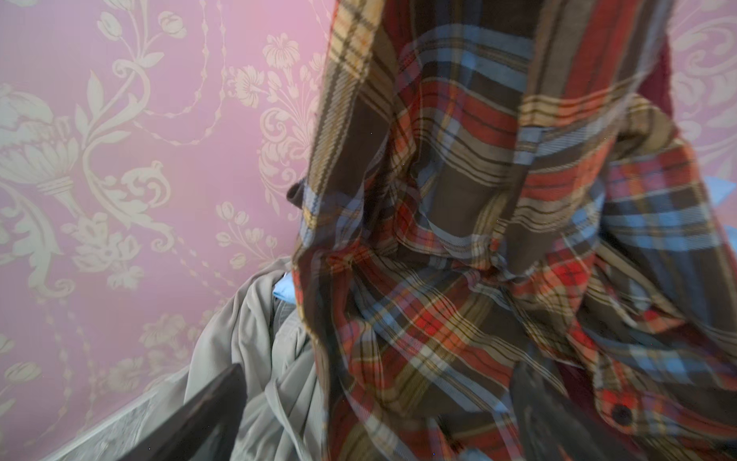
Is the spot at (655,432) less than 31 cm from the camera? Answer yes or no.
yes
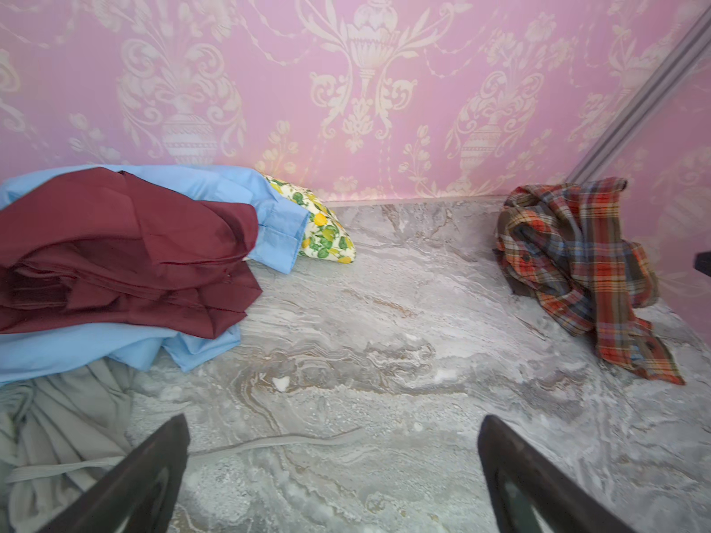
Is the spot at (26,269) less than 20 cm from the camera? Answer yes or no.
no
